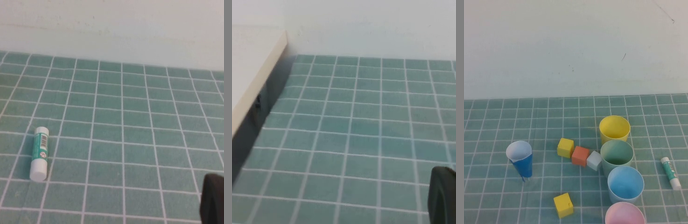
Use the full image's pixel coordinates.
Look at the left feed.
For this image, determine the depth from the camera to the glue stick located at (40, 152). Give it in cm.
Approximately 37.0 cm.
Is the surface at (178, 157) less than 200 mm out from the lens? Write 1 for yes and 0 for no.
0
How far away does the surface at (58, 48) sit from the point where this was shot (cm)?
It's 59.2 cm away.
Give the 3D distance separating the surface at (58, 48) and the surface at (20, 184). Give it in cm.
32.9 cm or so.
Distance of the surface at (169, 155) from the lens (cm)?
That's 42.2 cm.
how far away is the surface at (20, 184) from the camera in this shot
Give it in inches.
I'd say 13.8 in.
